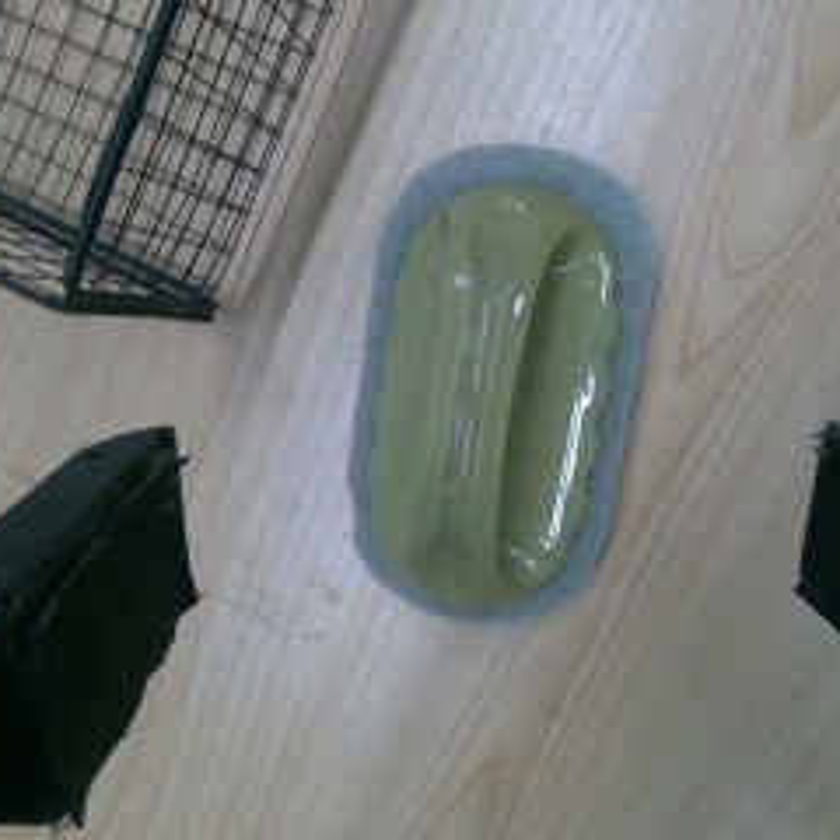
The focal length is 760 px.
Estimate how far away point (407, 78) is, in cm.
23.2
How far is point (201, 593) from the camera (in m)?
0.267
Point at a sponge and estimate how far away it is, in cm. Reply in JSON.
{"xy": [519, 253], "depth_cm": 18.0}
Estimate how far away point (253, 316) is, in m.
0.252
